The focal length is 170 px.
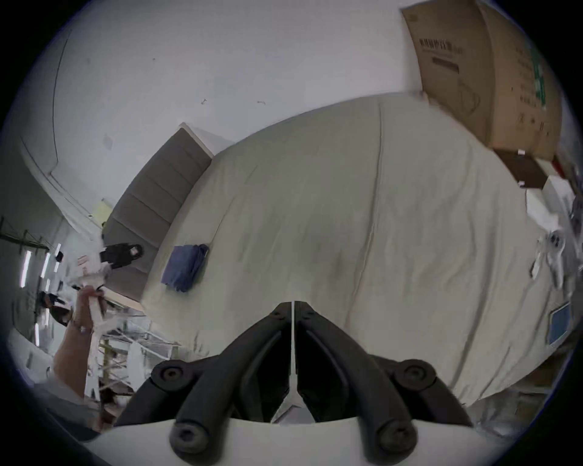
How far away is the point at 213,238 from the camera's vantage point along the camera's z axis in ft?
1.864

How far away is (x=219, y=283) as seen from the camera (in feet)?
1.447

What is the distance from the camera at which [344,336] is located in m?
0.068

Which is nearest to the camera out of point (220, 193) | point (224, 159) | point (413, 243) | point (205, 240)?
point (413, 243)

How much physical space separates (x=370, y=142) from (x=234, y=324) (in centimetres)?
67.1

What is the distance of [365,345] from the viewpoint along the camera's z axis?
0.771ft

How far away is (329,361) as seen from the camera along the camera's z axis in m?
0.057

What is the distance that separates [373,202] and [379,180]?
0.261 feet

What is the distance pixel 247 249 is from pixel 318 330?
41.3 cm

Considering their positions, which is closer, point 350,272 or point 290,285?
point 350,272

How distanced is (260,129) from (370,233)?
102.1 cm

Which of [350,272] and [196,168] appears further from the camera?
[196,168]

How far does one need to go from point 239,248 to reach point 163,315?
0.426m

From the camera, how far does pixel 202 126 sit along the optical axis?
0.987m

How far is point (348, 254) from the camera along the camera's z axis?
0.337 meters

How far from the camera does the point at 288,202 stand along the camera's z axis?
0.494m

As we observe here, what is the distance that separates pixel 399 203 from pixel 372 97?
0.779m

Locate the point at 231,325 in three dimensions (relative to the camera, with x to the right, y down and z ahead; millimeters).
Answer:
(-142, 220, 356)

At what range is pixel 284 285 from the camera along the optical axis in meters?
0.362

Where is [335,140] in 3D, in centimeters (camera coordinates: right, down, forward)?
(16.4, -34.8, 57.6)

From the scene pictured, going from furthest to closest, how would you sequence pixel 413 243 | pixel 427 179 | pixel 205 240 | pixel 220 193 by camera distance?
pixel 220 193, pixel 205 240, pixel 427 179, pixel 413 243

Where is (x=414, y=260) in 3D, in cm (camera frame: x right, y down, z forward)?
(23.3, 5.1, 27.0)

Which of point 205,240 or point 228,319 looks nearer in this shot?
point 228,319
